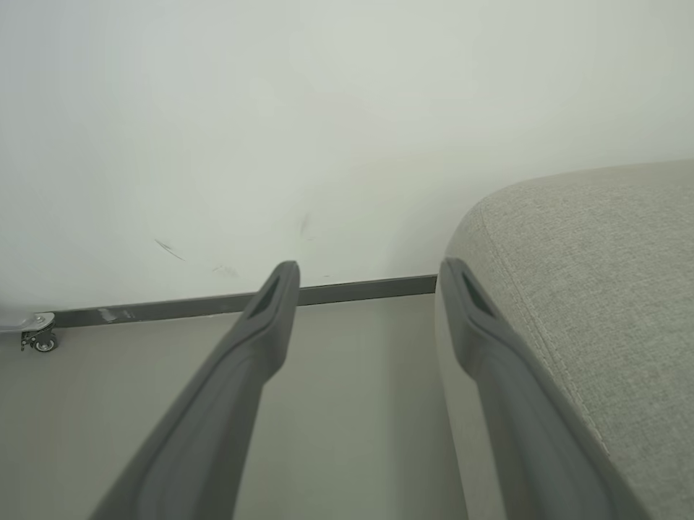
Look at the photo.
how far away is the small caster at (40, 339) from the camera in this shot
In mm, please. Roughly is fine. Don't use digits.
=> Seven hundred three millimetres.
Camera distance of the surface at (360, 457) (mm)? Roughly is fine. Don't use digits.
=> Four hundred eighty-three millimetres.
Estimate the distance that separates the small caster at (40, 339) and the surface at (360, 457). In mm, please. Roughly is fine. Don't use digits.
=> Six hundred seventy-six millimetres.
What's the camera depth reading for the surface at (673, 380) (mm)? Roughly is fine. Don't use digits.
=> One hundred fifty-six millimetres.
